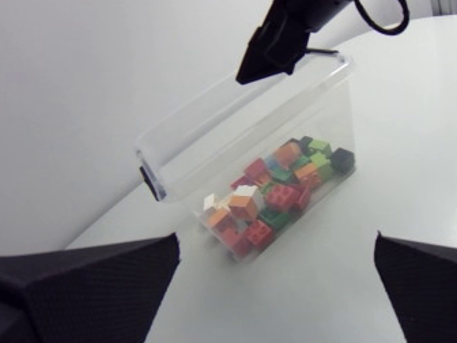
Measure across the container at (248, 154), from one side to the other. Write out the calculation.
True size ≈ 23.4 cm
Edge pixels: (220, 82), (308, 209)
Size in pixels = √((308 − 220)² + (209 − 82)²) = 155 px
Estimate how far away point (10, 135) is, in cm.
46.9
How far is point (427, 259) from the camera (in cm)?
7.1
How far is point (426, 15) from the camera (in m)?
1.162
